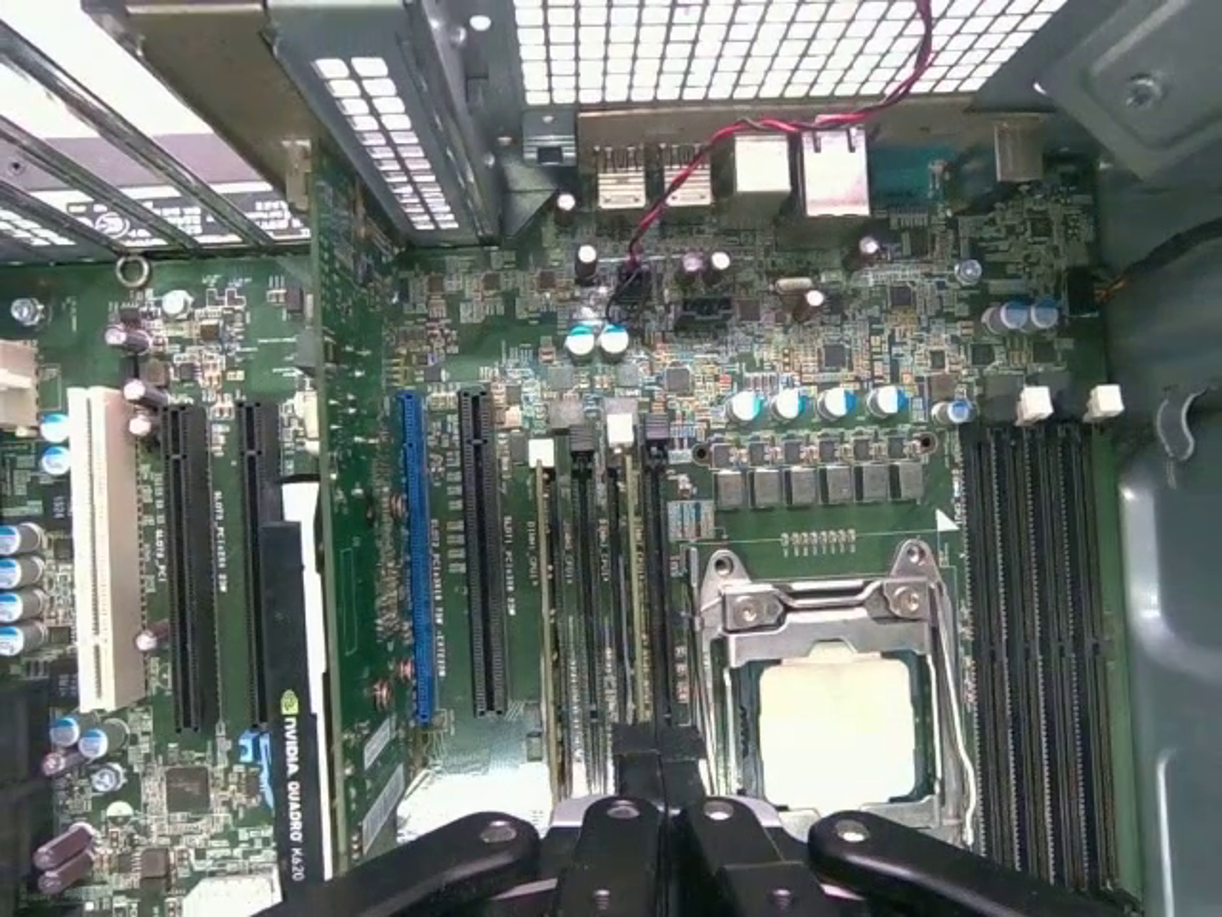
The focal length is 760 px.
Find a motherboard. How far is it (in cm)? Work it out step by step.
Position in the image: (417, 520)
Edge pixels: (13, 538), (1114, 508)
Size in the image = sqrt((1114 - 13)**2 + (538 - 508)**2) = 1101 px
Actual size ~ 31.2 cm
Depth = focal length * actual size / size in the image = 760 * 31.2 / 1101 = 21.5 cm
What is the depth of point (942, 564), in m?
0.220
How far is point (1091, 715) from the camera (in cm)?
21.6
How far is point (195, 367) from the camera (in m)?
0.213
